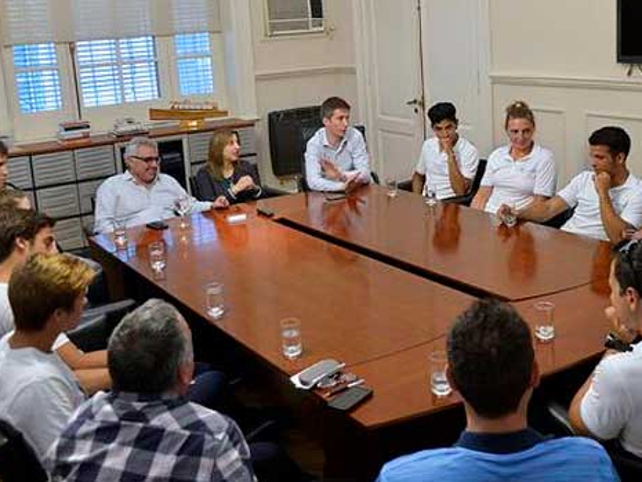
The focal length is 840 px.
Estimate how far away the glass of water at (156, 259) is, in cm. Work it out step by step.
Edge pixels: (155, 240), (159, 278)
Physical size ≈ 16.2 cm
Size in pixels = √((159 - 155)² + (278 - 240)²) = 38 px
Distance from the camera = focal length · physical size / size in pixels = 840 · 16.2 / 38 = 358.1 cm
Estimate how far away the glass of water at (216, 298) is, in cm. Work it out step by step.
Edge pixels: (213, 280), (215, 319)
Physical size ≈ 14.3 cm
Size in pixels = √((215 - 213)² + (319 - 280)²) = 39 px
Distance from the camera = focal length · physical size / size in pixels = 840 · 14.3 / 39 = 308.0 cm
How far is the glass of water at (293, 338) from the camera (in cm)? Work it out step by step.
Edge pixels: (288, 317), (294, 359)
Physical size ≈ 13.3 cm
Size in pixels = √((294 - 288)² + (359 - 317)²) = 42 px
Distance from the camera = focal length · physical size / size in pixels = 840 · 13.3 / 42 = 266.0 cm
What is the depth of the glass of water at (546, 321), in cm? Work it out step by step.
Edge pixels: (545, 301), (545, 342)
Physical size ≈ 13.1 cm
Size in pixels = 342 - 301 = 41 px
Distance from the camera = focal length · physical size / size in pixels = 840 · 13.1 / 41 = 268.4 cm
